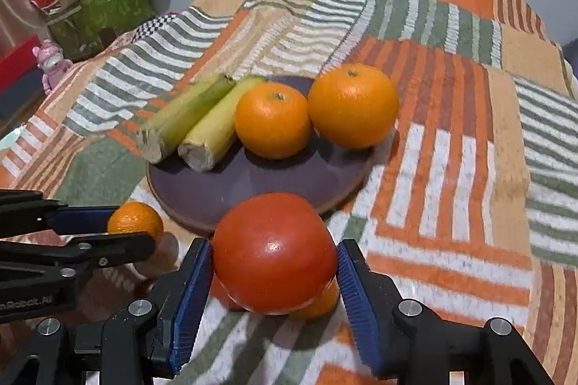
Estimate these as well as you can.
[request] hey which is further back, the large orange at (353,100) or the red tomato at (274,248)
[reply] large orange
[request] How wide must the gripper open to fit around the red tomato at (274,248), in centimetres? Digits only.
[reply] 4.3
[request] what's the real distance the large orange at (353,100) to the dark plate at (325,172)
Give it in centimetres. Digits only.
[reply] 5.9
